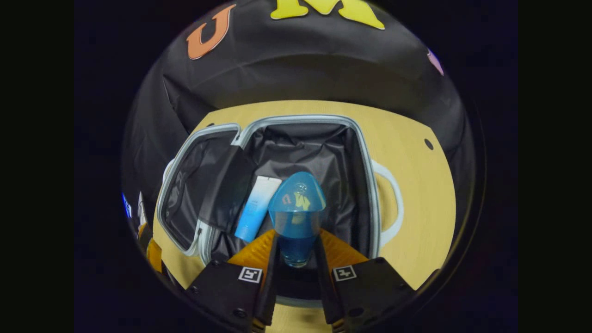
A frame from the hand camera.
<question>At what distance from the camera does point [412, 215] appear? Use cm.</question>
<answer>about 25.1 cm</answer>
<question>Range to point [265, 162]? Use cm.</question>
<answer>about 31.5 cm</answer>
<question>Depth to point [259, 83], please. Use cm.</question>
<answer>about 48.3 cm</answer>
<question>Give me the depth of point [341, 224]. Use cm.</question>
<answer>about 23.7 cm</answer>
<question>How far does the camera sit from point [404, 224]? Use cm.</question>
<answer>about 24.3 cm</answer>
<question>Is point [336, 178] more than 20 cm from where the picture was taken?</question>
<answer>yes</answer>
